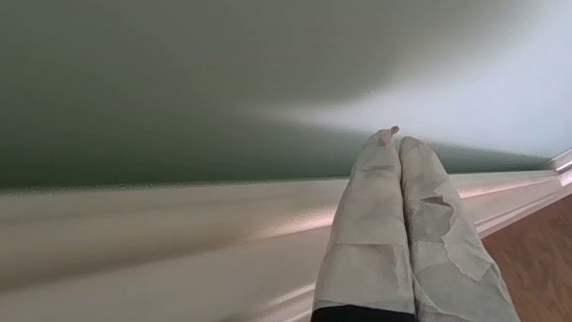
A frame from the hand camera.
depth reading for the spot at (x=544, y=280): 69.2 centimeters.
depth reading for the spot at (x=528, y=288): 70.6 centimeters.
depth reading for the spot at (x=551, y=265): 68.7 centimeters.
depth reading for the spot at (x=551, y=317): 68.4 centimeters.
depth reading for the spot at (x=545, y=291): 69.0 centimeters.
depth reading for the spot at (x=539, y=253): 69.8 centimeters.
estimated depth of the spot at (x=543, y=217): 69.6 centimeters.
